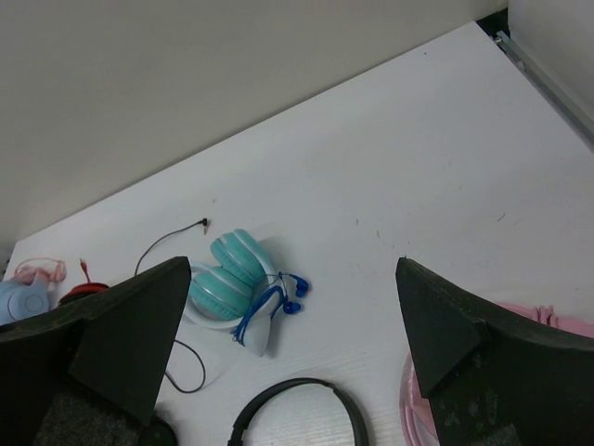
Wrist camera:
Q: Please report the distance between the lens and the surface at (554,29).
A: 49.3 cm.
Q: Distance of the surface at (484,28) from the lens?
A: 60.9 cm.
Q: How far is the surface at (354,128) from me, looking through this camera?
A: 60.0 cm.
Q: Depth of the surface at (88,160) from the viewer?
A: 71.5 cm.
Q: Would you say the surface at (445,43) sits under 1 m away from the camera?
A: Yes.
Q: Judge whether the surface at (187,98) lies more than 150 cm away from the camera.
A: No.
